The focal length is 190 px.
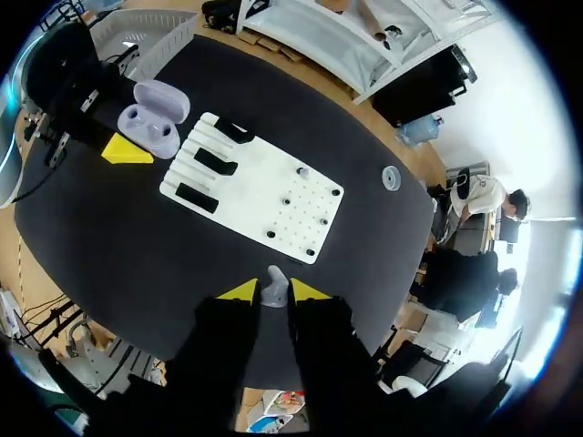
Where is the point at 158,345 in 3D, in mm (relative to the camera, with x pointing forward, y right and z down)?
(254, -242, 264)

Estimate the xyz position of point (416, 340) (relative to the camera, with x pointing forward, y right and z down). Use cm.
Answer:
(146.1, 162.0, 152.8)

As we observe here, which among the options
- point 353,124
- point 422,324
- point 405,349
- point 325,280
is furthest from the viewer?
point 422,324

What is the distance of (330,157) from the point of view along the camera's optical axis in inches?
14.27

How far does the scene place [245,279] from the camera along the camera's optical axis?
312mm

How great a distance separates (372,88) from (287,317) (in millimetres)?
1494

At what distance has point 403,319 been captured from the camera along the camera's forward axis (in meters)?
1.549

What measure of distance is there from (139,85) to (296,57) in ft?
4.997

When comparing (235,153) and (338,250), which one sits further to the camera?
(338,250)

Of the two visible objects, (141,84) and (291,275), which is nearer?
(141,84)

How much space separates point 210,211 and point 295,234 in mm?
149

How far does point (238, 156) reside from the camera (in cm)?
30.1

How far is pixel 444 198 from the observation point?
122.3 centimetres

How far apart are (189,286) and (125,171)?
229 millimetres

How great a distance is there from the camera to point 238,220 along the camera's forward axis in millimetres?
302

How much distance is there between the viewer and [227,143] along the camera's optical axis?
0.970ft

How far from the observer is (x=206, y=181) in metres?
0.286

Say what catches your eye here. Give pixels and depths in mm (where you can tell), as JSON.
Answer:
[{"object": "case", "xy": [150, 123], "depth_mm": 95}, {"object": "small grey earbud", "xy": [274, 293]}, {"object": "board", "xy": [239, 174]}, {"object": "grey bin", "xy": [138, 27]}]
